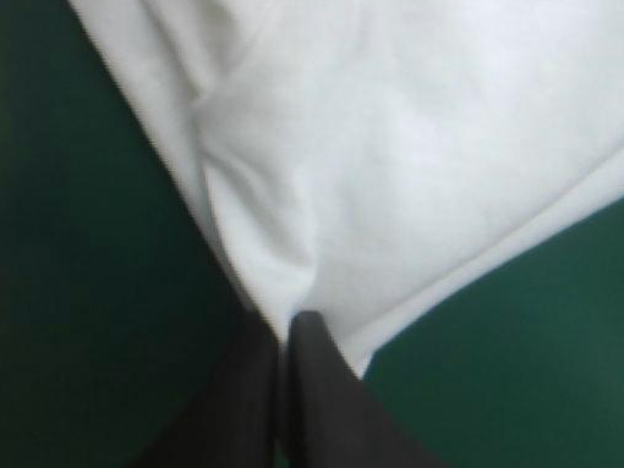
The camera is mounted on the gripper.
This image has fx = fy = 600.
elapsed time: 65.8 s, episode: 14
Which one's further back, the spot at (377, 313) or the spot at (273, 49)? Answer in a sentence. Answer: Between the spot at (377, 313) and the spot at (273, 49), the greater distance from the camera belongs to the spot at (377, 313).
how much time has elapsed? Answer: 65.8 s
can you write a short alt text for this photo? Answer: a dark gripper at a corner of white cloth on a dark green surface.
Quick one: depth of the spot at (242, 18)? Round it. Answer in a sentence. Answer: From the lens, the spot at (242, 18) is about 10 centimetres away.
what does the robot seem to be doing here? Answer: handling a white cloth, maybe folding it
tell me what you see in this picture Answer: a blurry close-up of a creased white piece of fabric lying on a dark green surface, with dark gripper tips at the bottom near its corner.
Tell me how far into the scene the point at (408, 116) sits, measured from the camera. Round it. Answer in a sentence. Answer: In this image, the depth of the point at (408, 116) is roughly 12 centimetres.
